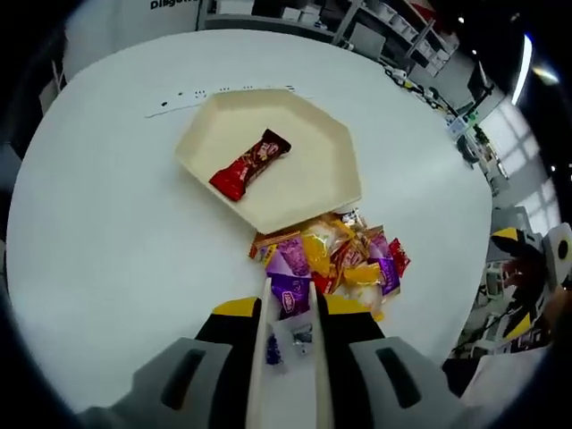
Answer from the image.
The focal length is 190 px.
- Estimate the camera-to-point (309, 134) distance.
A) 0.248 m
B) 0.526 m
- A
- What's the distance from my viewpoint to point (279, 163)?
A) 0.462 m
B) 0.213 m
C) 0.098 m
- B
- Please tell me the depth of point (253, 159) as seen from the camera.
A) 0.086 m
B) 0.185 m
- B
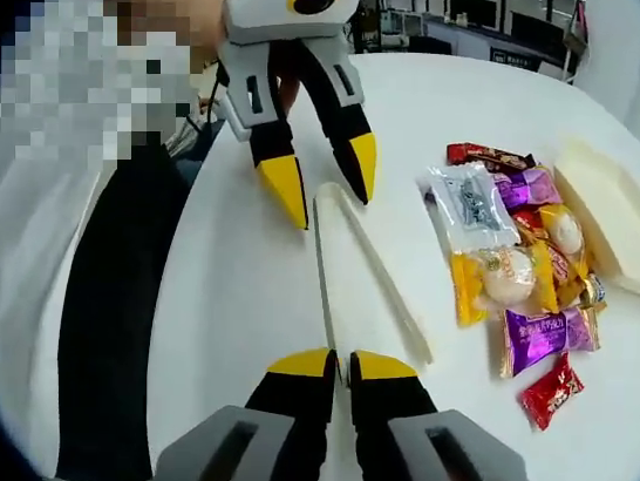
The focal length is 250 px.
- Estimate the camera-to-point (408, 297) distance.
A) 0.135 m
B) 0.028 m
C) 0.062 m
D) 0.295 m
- A
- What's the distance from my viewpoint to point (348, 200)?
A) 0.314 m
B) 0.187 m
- B
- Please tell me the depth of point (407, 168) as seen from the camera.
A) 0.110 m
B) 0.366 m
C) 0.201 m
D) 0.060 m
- C
